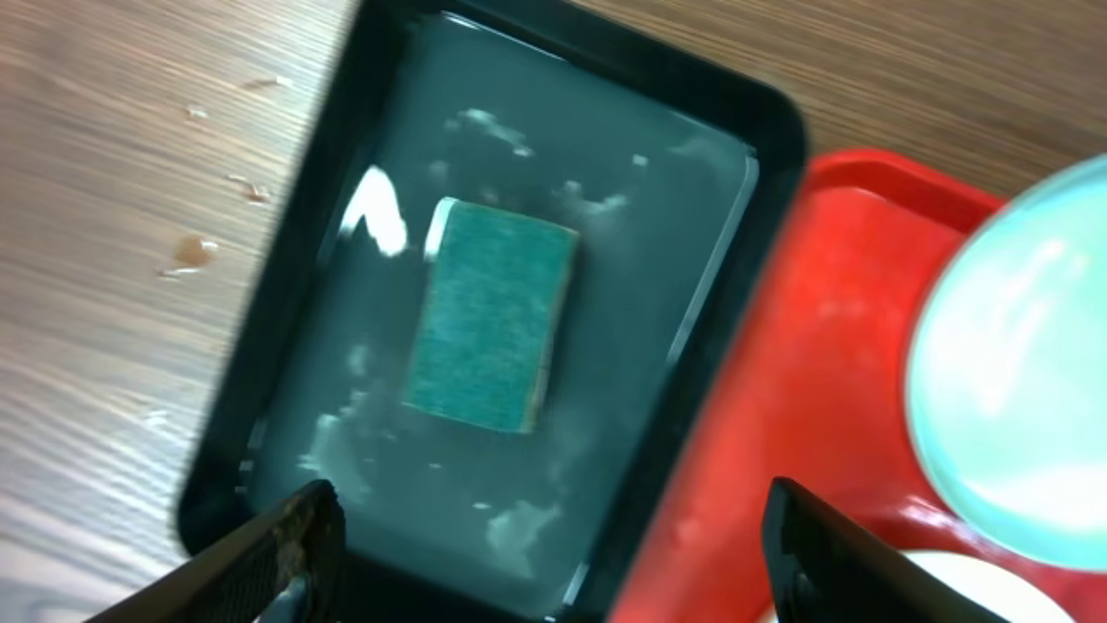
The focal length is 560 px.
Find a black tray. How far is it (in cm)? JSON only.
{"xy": [279, 379], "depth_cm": 26.2}
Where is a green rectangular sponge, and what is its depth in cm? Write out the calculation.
Location: (502, 270)
Endpoints: (462, 421), (508, 213)
Apparent size = √((508 - 462)² + (421 - 213)²) = 213 px
Actual size ≈ 8.9 cm
Depth = focal length · actual size / apparent size = 560 · 8.9 / 213 = 23.4 cm
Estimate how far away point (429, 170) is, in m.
0.256
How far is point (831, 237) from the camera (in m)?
0.258
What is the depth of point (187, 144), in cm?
25.8
